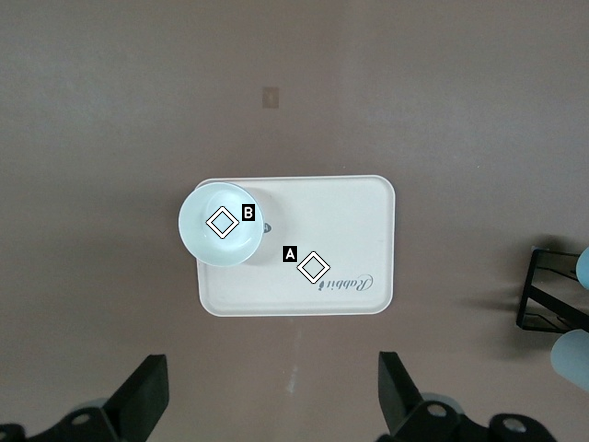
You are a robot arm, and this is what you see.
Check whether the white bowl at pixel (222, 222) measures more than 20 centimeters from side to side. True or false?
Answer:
False.
